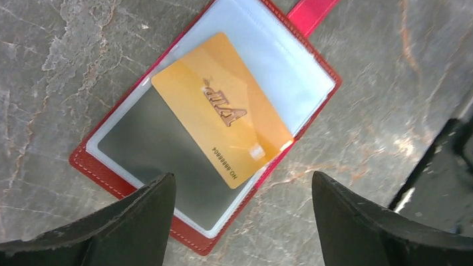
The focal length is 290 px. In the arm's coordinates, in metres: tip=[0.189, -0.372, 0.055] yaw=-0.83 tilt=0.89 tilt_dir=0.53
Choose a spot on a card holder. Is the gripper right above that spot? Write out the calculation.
Card holder: at (139, 145)
Where the gripper would land: (229, 171)
Offset right in the image ≈ -0.055 m
Offset up in the image ≈ 0.017 m
Image right, in the arm's axes = (cos(yaw), sin(yaw)) = (cos(-0.83), sin(-0.83)) = (0.675, -0.738)
Image up, in the arm's axes = (-sin(yaw), cos(yaw)) = (0.738, 0.675)
Move = offset right * image right + offset up * image up = -0.055 * (0.675, -0.738) + 0.017 * (0.738, 0.675) = (-0.025, 0.052) m
New position = tip + move = (0.189, -0.372) + (-0.025, 0.052) = (0.164, -0.320) m
Distance to move = sqrt((-0.025)^2 + 0.052^2) = 0.058 m
Lined up (within 0.02 m)? 0.058 >= 0.02, so no
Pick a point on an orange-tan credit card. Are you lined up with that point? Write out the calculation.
Orange-tan credit card: at (207, 88)
Where the gripper would land: (229, 171)
Offset right in the image ≈ -0.014 m
Offset up in the image ≈ 0.052 m
Image right, in the arm's axes = (cos(yaw), sin(yaw)) = (cos(-0.83), sin(-0.83)) = (0.675, -0.738)
Image up, in the arm's axes = (-sin(yaw), cos(yaw)) = (0.738, 0.675)
Move = offset right * image right + offset up * image up = -0.014 * (0.675, -0.738) + 0.052 * (0.738, 0.675) = (0.029, 0.045) m
New position = tip + move = (0.189, -0.372) + (0.029, 0.045) = (0.218, -0.327) m
Distance to move = sqrt(0.029^2 + 0.045^2) = 0.054 m
Lined up (within 0.02 m)? 0.054 >= 0.02, so no
